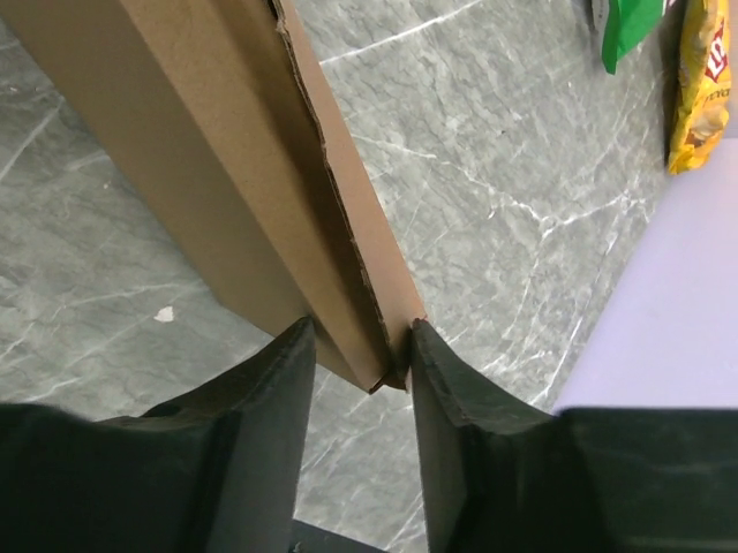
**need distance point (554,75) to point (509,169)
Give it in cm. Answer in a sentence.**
distance from point (554,75) to point (509,169) is roughly 9.9 centimetres

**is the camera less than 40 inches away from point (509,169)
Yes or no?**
yes

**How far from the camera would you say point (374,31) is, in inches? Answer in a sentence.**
The distance between the lens and point (374,31) is 10.9 inches.

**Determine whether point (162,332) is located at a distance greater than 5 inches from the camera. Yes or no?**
yes

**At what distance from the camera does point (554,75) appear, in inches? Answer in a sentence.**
The estimated depth of point (554,75) from the camera is 15.7 inches.

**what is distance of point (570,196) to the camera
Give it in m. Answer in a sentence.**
Point (570,196) lies at roughly 0.455 metres from the camera.

